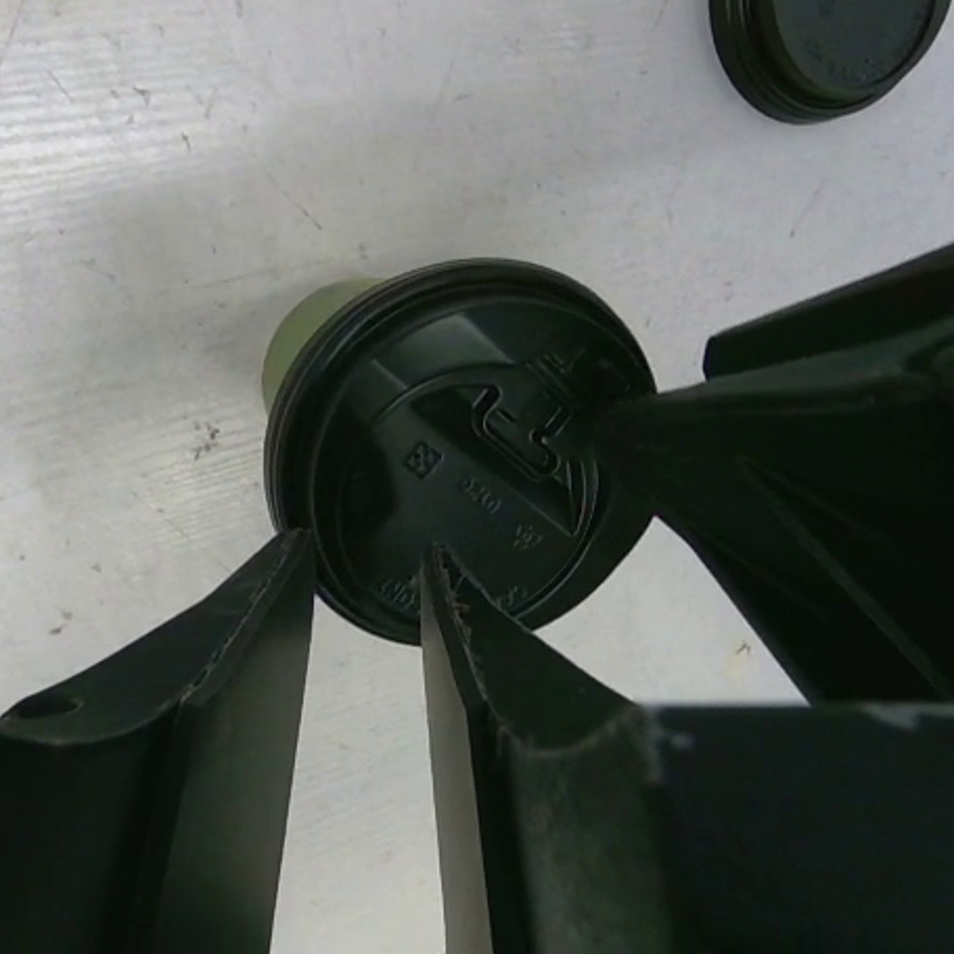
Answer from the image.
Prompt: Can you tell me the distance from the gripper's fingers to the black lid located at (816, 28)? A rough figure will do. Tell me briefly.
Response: 10in in a straight line.

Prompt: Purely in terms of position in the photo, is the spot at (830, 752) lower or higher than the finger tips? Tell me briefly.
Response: The spot at (830, 752) is lower in the photo.

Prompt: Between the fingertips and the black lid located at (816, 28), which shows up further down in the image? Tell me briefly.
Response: The fingertips are further down in the image.

